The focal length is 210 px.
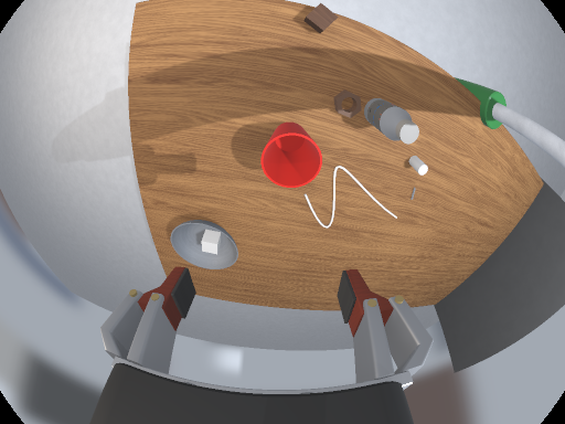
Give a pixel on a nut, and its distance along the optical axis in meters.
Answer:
(352,108), 0.292 meters

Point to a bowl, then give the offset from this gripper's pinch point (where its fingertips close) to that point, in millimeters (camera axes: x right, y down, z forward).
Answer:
(192, 245), offset (-223, 46, 387)

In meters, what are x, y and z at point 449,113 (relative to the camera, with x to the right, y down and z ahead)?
(0.326, -0.193, 0.280)

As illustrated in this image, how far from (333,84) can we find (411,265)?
0.61 metres

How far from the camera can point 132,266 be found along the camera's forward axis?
5.924 ft

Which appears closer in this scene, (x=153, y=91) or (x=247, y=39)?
(x=247, y=39)

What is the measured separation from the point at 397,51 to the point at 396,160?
208mm

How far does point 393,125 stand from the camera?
0.748 ft

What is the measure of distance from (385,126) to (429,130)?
0.17 meters

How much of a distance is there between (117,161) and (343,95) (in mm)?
1399

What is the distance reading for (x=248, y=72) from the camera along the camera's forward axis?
26.5 centimetres

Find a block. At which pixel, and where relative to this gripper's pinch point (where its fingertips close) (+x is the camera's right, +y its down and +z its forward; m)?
[211, 241], offset (-0.151, 0.025, 0.336)

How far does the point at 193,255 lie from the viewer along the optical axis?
1.656ft

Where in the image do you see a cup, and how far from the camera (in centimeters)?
(291, 157), 33.7 centimeters

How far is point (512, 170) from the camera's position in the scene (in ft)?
1.10

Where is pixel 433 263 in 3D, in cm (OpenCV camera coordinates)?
(54.3, 18.5, 59.7)

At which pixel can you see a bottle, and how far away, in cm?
(391, 120), 22.9 cm

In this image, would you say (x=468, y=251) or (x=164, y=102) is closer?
(x=164, y=102)

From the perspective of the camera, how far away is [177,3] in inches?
6.83

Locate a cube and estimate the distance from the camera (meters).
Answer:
(320,18), 0.187 meters

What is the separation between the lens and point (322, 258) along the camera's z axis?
551mm

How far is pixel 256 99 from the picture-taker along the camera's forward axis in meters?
0.29

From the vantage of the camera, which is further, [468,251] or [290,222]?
[468,251]
